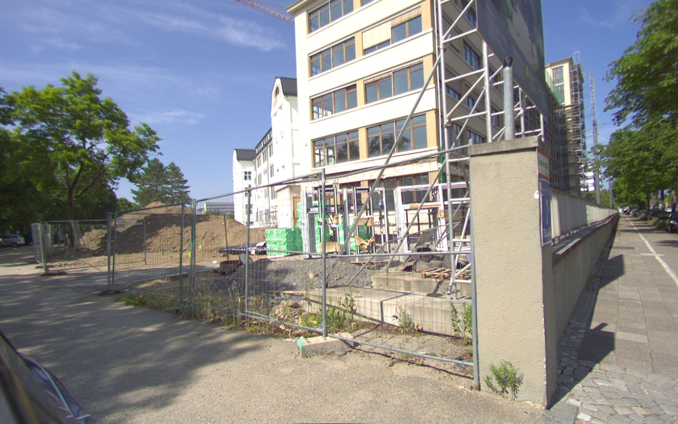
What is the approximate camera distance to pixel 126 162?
2186 centimetres

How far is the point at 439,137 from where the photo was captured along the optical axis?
24.6m

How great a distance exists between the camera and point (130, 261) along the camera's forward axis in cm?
1778

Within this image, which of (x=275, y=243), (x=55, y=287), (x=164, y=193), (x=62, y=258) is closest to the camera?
(x=55, y=287)

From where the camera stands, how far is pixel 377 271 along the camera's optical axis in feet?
34.3

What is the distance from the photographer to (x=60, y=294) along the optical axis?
915cm

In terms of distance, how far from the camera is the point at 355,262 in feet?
35.9

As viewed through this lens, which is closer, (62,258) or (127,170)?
(62,258)

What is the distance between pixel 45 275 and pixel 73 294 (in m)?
5.51

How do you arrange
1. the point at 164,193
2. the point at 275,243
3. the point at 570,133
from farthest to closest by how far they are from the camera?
the point at 164,193 → the point at 570,133 → the point at 275,243

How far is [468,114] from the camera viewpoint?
4.31 meters

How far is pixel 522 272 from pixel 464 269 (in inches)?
45.3

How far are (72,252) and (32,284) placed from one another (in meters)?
12.5

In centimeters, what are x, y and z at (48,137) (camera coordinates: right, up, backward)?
(-1922, 481, -2375)

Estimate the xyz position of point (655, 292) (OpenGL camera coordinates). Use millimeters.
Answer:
(5511, -1353, -6031)

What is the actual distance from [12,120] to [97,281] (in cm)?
1521

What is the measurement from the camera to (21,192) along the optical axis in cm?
3045

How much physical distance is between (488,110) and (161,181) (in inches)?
3386

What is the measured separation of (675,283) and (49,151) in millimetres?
32708

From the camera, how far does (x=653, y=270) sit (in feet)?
27.2

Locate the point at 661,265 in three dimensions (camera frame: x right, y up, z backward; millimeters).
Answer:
(8398, -1359, -9026)

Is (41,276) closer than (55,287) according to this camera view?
No

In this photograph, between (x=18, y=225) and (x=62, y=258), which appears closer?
(x=62, y=258)
